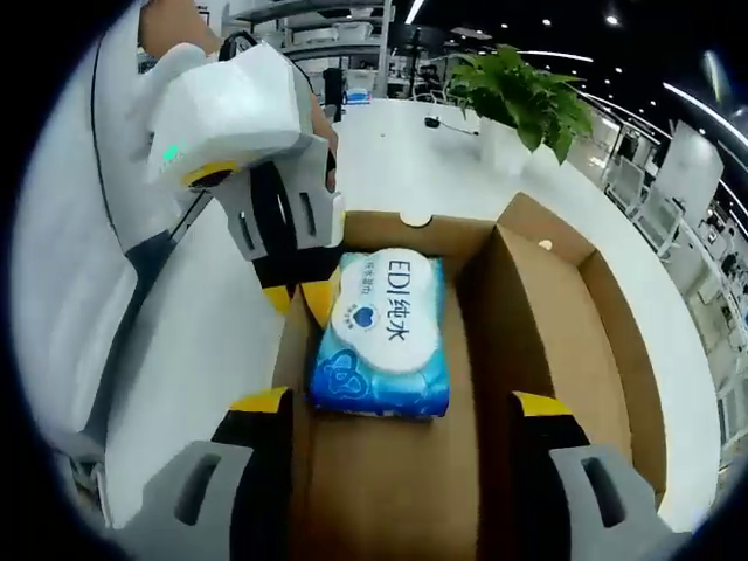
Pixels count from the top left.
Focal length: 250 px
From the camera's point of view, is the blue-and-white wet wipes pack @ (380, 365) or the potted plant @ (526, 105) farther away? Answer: potted plant
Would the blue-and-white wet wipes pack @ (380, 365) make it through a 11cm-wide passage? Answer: Yes.
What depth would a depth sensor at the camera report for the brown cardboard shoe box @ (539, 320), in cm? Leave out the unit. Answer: 14.2
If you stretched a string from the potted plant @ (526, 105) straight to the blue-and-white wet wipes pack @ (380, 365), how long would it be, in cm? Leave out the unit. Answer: 55.4
